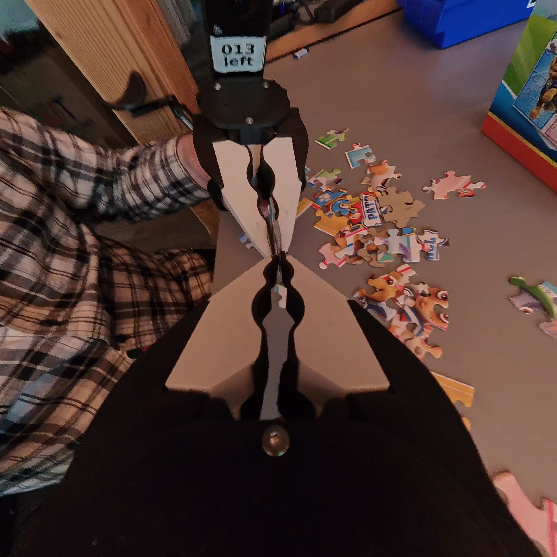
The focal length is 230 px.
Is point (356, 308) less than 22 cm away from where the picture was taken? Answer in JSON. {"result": true}
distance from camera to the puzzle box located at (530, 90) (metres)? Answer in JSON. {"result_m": 0.222}
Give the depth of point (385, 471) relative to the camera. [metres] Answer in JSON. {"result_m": 0.045}
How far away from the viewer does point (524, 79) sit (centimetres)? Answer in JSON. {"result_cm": 22.6}
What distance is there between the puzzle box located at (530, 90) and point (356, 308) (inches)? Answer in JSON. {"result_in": 12.3}
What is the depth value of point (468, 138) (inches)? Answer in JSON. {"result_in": 11.4}
